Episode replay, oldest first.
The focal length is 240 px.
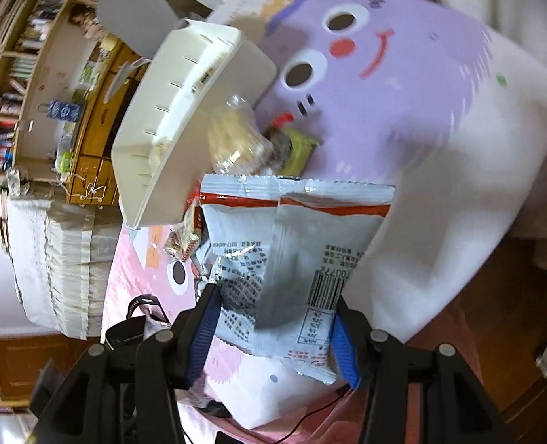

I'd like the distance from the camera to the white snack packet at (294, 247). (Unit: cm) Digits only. 9.8
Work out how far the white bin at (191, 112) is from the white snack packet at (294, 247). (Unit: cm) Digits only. 20.3
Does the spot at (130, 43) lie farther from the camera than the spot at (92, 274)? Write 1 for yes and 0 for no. 0
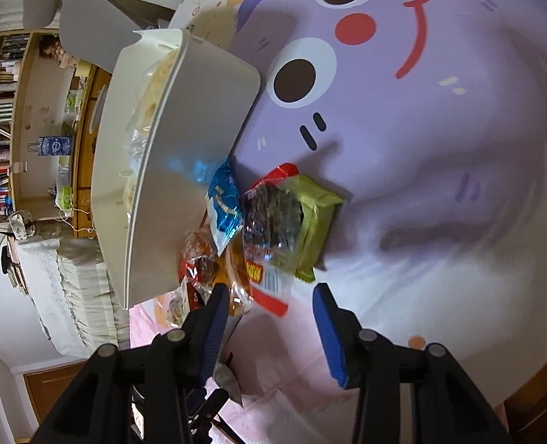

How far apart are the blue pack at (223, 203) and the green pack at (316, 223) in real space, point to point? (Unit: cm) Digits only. 7.3
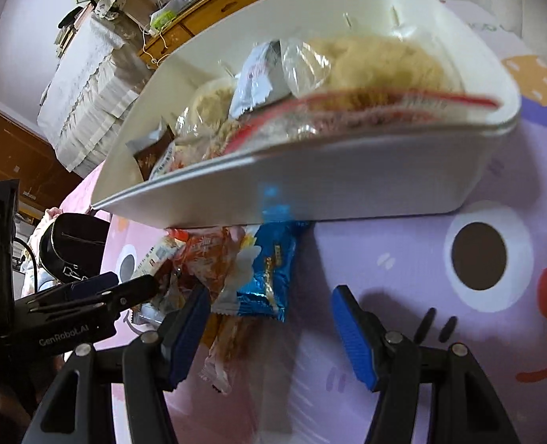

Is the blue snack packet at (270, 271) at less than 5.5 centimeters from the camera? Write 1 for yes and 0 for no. 0
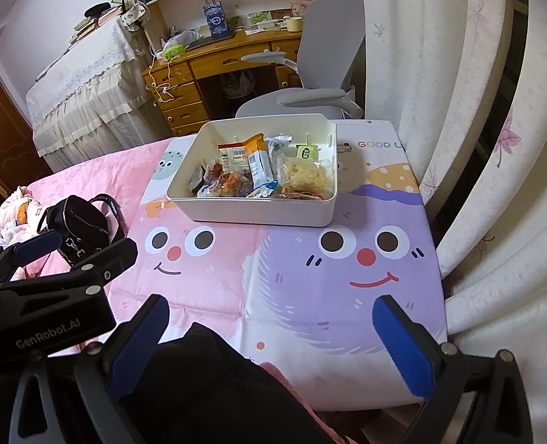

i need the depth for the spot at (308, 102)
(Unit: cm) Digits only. 66.6
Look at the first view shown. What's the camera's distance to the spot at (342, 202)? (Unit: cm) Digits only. 9.5
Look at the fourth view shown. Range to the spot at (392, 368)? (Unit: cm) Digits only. 28.0
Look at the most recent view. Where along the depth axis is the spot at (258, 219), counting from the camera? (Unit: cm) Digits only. 44.3
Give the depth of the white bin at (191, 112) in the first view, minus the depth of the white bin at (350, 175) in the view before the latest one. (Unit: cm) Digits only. 13.1
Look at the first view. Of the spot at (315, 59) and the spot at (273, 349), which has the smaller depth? spot at (273, 349)
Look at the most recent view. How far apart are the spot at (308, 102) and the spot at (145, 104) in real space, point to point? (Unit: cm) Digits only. 128.0
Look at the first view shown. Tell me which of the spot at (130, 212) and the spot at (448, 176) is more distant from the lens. spot at (130, 212)
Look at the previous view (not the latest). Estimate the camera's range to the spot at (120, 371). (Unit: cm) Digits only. 5.9
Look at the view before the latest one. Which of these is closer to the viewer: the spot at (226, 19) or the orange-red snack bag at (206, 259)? orange-red snack bag at (206, 259)
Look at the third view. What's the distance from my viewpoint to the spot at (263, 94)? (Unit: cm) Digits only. 18.3
